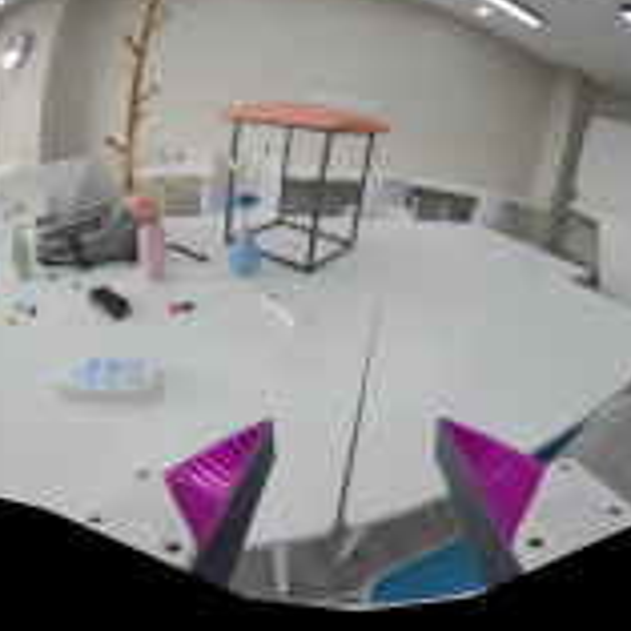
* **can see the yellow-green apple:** no
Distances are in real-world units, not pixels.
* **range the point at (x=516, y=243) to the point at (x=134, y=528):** 2079 mm
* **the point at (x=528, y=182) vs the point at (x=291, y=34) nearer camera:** the point at (x=291, y=34)
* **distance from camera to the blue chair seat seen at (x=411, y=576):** 492 mm
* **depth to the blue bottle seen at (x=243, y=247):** 942 mm
